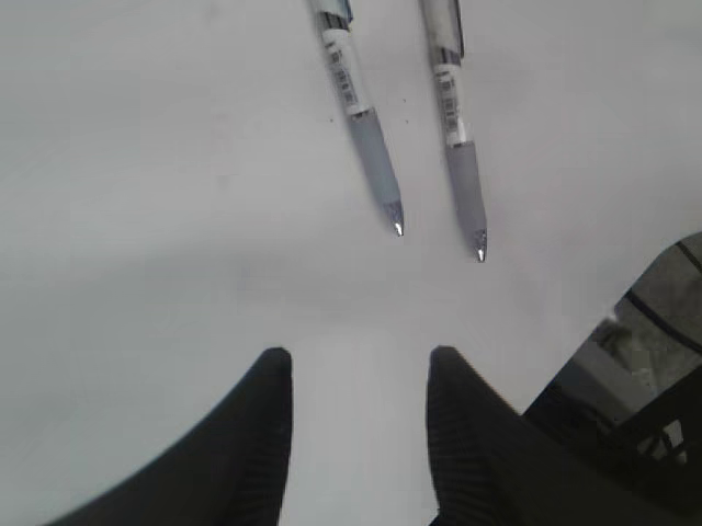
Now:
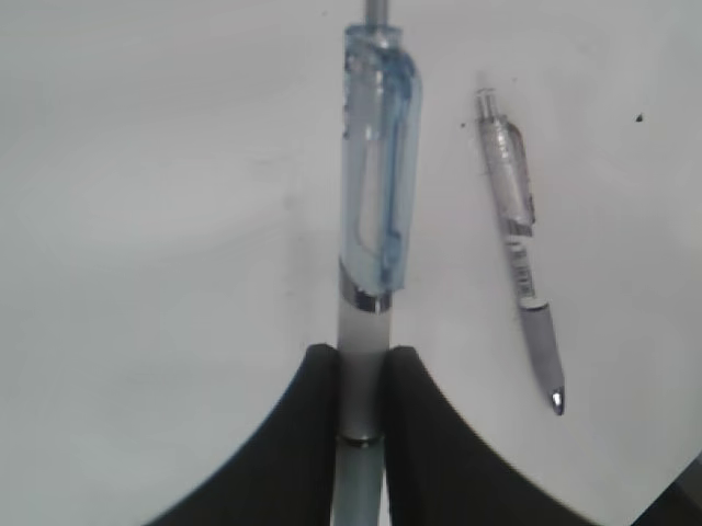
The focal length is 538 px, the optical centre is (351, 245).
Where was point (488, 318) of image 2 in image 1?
[416, 157]
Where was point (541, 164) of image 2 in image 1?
out of view
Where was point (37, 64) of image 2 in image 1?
out of view
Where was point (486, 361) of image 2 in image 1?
[414, 203]
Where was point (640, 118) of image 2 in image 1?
out of view
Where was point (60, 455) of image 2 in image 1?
out of view
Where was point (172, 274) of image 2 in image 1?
[73, 83]
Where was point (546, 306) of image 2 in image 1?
[472, 141]
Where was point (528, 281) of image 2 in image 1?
[455, 113]
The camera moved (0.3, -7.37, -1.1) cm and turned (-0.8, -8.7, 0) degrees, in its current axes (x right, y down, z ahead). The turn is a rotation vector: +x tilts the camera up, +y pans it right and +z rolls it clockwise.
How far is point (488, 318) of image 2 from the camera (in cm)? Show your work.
Match in image 1: (416, 157)
Lens distortion: small
With the camera's turn undone = (416, 157) rotated by (0.8, 8.7, 0) degrees = (501, 146)
Parallax in y = 146 - 318 = -172 px
Pixels from centre = 146 - 245 = -99 px
Depth = (focal length * move down - pixels from centre * move ahead) / parallax = (538 * (-7.37) - (-99) * (-1.1)) / (-172) = (-3965.06 - 108.9) / (-172) = -4073.96 / (-172) = 23.7 cm
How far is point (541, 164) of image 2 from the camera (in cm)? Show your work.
Match in image 1: out of view, so can't triangulate
Depth by eye ≈ 22.7 cm
